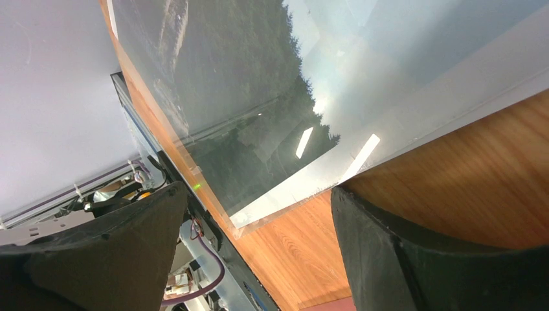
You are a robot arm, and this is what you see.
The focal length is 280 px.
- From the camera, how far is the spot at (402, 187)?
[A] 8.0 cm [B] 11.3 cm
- B
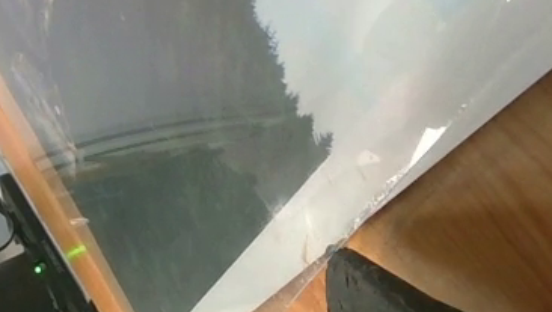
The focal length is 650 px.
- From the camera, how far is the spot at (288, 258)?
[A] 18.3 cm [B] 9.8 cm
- A
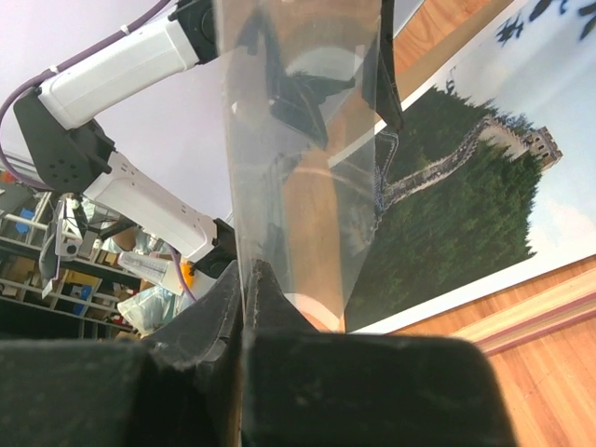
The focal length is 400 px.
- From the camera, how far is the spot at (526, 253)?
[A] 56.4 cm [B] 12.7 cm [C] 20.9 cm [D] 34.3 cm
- D
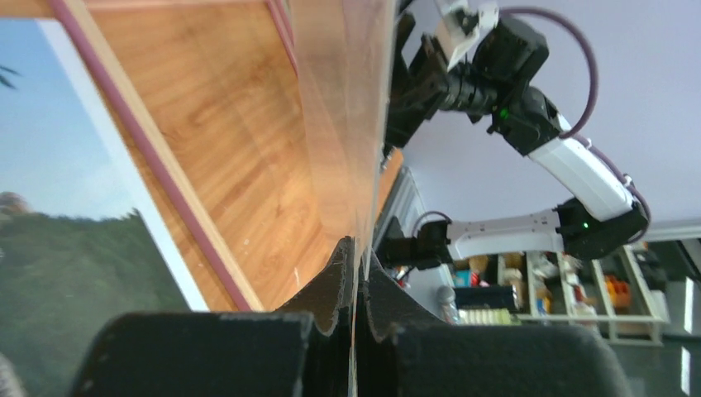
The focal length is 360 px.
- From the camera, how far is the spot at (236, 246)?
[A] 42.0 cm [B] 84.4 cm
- A
